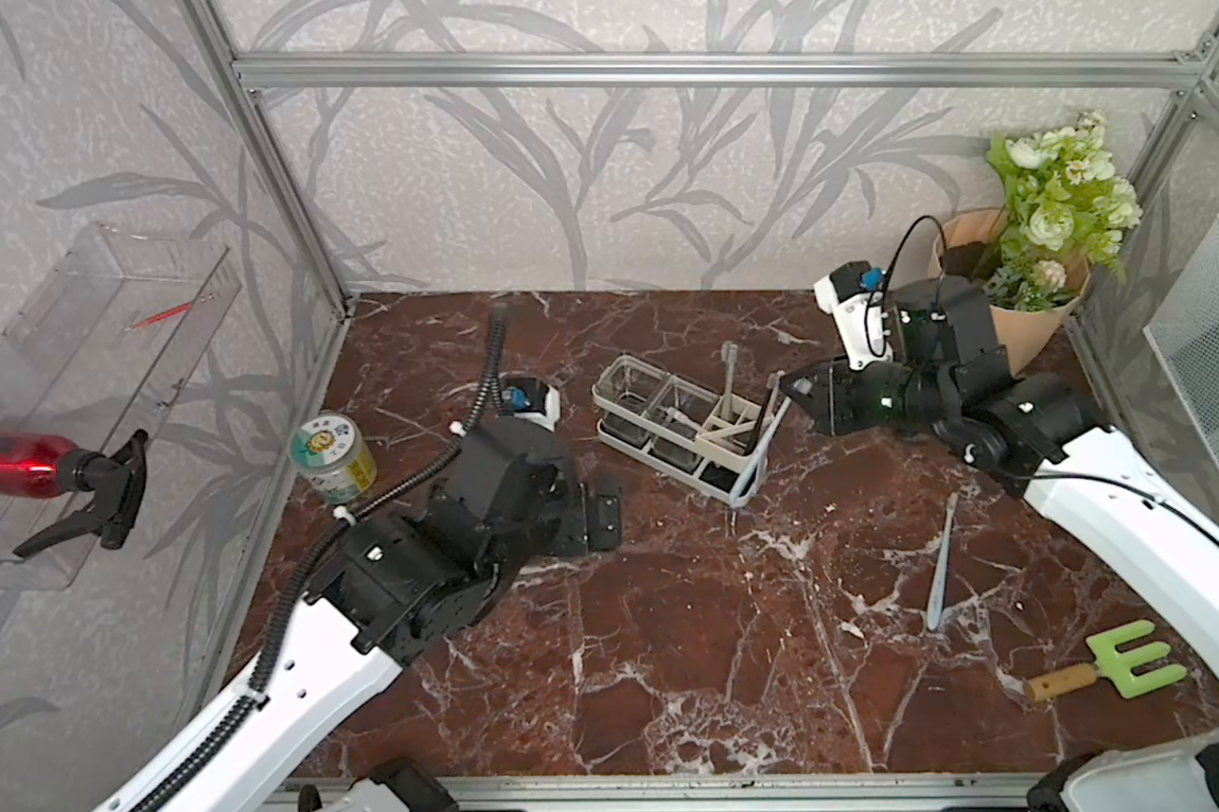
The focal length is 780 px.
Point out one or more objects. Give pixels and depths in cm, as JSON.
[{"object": "dark grey toothbrush", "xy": [729, 349], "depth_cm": 91.8}, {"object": "small green tin can", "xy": [330, 453], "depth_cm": 95.0}, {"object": "green white artificial flowers", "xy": [1070, 215], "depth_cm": 93.5}, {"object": "blue grey toothbrush", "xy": [936, 603], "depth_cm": 90.7}]
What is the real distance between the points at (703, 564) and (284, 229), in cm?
75.7
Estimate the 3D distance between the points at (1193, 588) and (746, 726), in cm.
50.5
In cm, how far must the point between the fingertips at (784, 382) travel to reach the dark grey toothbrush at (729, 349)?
16.2
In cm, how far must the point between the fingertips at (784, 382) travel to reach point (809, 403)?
4.7
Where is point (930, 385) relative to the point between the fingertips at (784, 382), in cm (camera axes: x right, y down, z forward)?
9.4, -0.1, -14.8
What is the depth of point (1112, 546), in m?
0.494
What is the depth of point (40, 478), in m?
0.568
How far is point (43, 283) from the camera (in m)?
0.696
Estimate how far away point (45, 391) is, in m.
0.705
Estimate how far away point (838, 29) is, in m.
0.952
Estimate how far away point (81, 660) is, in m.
0.748
